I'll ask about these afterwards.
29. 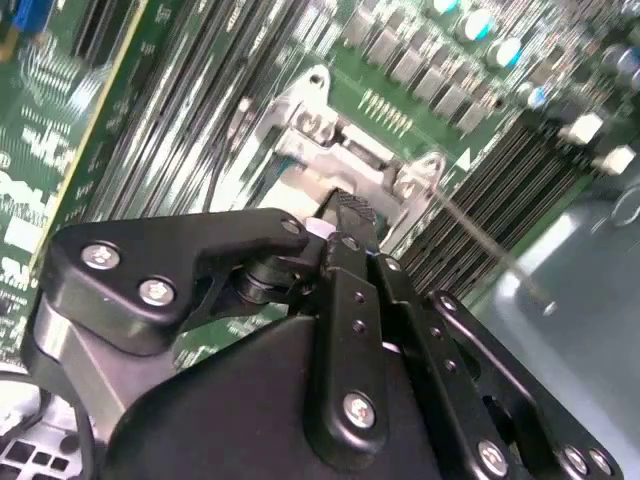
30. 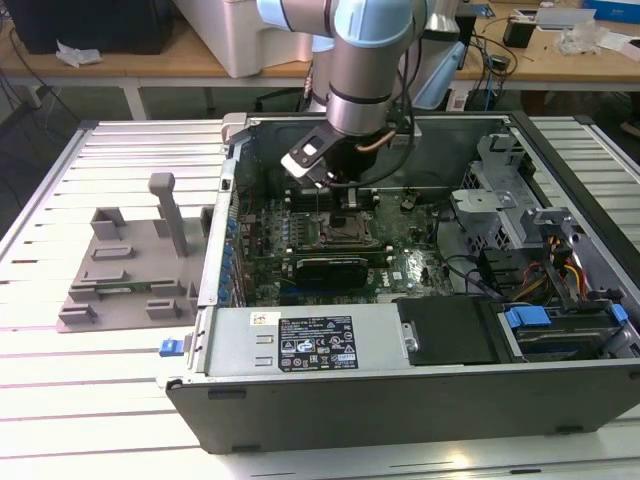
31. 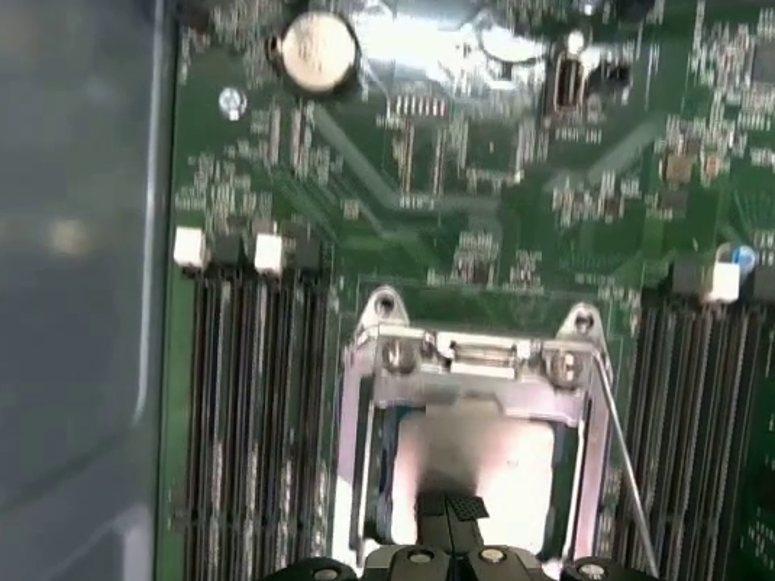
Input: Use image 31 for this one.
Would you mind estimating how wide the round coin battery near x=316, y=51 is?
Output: around 0.022 m
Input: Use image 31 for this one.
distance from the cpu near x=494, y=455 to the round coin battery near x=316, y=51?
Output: around 0.120 m
